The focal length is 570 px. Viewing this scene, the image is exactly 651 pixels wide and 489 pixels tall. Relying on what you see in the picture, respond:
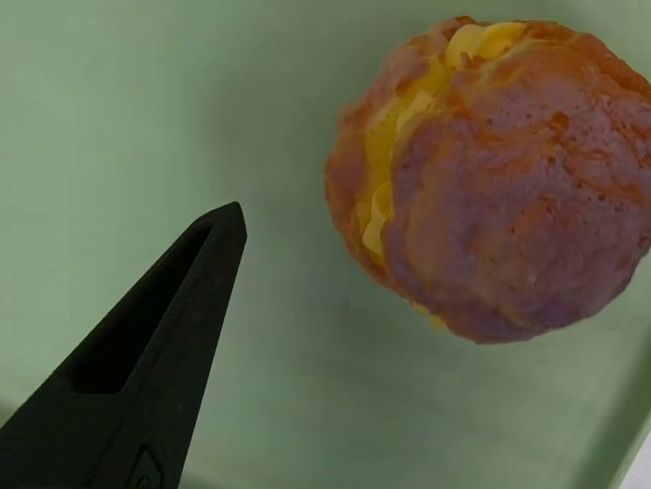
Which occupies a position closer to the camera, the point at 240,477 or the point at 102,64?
the point at 102,64

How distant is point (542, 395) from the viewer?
16.8cm

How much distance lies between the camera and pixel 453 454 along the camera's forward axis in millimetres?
179

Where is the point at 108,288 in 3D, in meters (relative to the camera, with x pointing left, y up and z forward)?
(0.069, -0.014, 0.195)

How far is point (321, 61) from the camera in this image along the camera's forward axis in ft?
0.53

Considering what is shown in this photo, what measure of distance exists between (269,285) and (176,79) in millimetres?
67

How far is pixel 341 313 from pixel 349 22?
85 millimetres

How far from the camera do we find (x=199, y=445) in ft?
0.66

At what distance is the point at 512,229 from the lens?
0.10m

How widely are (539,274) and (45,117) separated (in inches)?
6.12

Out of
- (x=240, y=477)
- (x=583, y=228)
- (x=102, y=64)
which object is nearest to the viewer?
(x=583, y=228)

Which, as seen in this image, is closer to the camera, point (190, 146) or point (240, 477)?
point (190, 146)

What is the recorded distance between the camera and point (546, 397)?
16.7cm

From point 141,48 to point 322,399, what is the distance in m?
0.12

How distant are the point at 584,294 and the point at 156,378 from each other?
0.08m

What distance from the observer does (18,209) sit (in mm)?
196

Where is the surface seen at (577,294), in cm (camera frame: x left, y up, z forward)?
(-5.1, -1.0, 10.8)

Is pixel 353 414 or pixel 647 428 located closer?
pixel 647 428

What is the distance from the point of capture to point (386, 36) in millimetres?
156

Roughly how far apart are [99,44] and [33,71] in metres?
0.02

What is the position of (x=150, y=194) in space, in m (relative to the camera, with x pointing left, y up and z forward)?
(0.053, 0.015, 0.184)

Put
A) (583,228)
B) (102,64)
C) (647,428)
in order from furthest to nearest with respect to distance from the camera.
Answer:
(102,64) → (647,428) → (583,228)

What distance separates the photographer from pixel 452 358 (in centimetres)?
17.2
